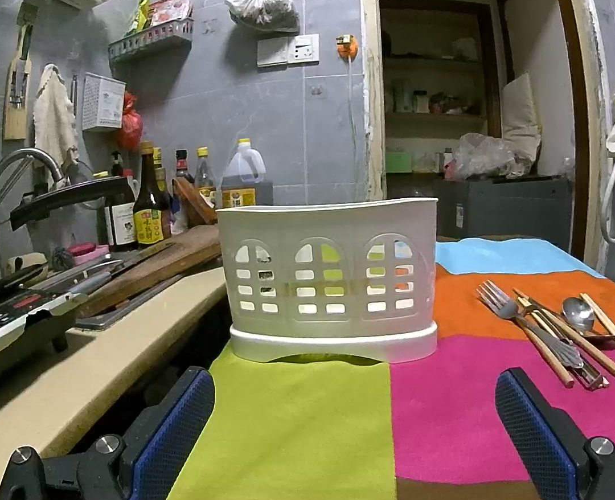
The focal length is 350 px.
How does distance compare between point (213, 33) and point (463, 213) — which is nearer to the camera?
point (213, 33)

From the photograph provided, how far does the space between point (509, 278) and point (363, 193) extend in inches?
21.22

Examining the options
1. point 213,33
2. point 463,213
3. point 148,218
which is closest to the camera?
point 148,218

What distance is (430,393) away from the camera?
22.1cm

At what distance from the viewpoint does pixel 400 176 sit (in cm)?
207.8

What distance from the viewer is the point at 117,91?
817 millimetres

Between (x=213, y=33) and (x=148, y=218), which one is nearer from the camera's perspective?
(x=148, y=218)

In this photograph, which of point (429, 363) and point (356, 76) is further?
point (356, 76)

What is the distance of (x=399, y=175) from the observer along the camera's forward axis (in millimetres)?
2033

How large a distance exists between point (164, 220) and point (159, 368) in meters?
0.57

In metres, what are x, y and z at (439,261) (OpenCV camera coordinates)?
(0.198, 0.016, 0.498)

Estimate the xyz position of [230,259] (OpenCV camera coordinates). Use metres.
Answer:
(-0.066, 0.008, 0.294)

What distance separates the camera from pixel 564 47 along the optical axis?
100.7 cm

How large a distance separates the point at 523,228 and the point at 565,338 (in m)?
1.13

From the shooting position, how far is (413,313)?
0.27 meters

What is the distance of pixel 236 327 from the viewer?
309 millimetres

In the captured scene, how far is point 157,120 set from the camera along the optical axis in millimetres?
960

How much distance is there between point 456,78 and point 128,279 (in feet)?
7.26

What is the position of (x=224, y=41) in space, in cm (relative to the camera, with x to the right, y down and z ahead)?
(-26.2, -61.2, 87.8)

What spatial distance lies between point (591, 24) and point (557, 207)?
0.78 meters

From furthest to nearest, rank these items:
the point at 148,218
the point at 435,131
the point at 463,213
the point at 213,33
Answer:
the point at 435,131
the point at 463,213
the point at 213,33
the point at 148,218

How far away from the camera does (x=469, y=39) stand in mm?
1820

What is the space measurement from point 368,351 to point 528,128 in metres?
1.75
